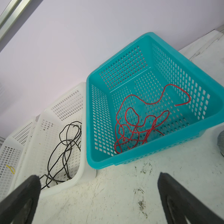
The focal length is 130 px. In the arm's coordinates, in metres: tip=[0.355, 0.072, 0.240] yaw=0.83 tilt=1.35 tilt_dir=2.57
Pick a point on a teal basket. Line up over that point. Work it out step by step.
Teal basket: at (89, 155)
Where the gripper would land: (173, 220)
Gap right in the image ~ -0.102 m
Gap up in the image ~ 0.098 m
Image right, in the arm's axes = (cos(yaw), sin(yaw)) = (cos(0.83), sin(0.83)) = (0.675, 0.738)
Image up, in the arm's axes = (-sin(yaw), cos(yaw)) = (-0.738, 0.675)
Move = gap right * image right + gap up * image up = -0.102 * (0.675, 0.738) + 0.098 * (-0.738, 0.675) = (-0.141, -0.009) m
Goal = tip + move = (0.355, 0.072) + (-0.141, -0.009) = (0.214, 0.063) m
Distance to move = sqrt((-0.141)**2 + (-0.009)**2) = 0.141 m
Lined up already (within 0.02 m)? 0.141 >= 0.02, so no
